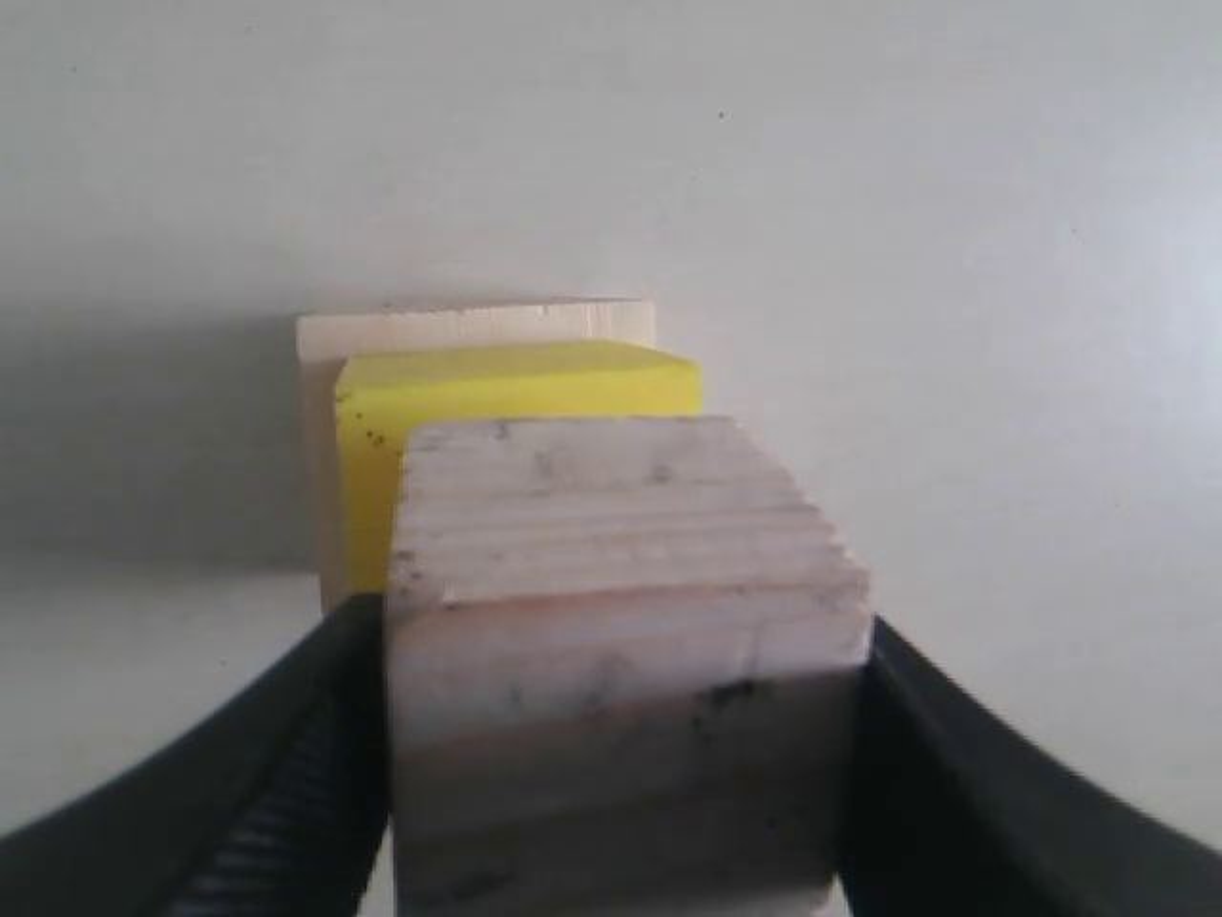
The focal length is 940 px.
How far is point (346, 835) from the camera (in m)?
0.096
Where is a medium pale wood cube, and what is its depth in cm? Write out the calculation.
Pixel: (631, 616)
Endpoints: (388, 668), (860, 665)
Size in pixels = sqrt((860 - 388)^2 + (668 - 665)^2) = 472 px
Actual size ≈ 4.7 cm
Depth = focal length * actual size / size in pixels = 940 * 4.7 / 472 = 9.4 cm
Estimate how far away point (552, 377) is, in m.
0.154
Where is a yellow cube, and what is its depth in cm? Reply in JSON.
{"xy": [392, 392], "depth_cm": 14.8}
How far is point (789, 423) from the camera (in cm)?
31.8
